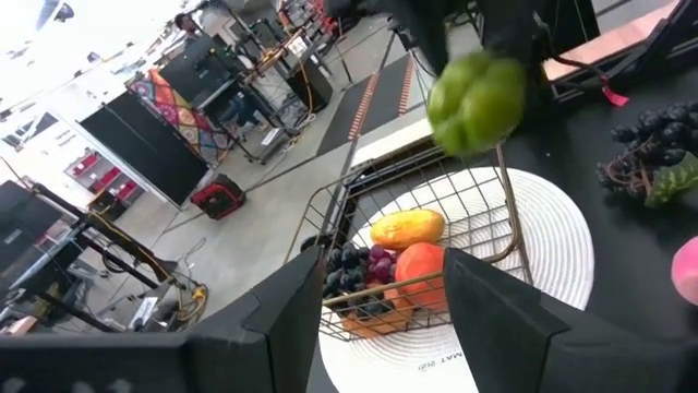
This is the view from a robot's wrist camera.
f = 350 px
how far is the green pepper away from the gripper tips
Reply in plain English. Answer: 140 millimeters in a straight line.
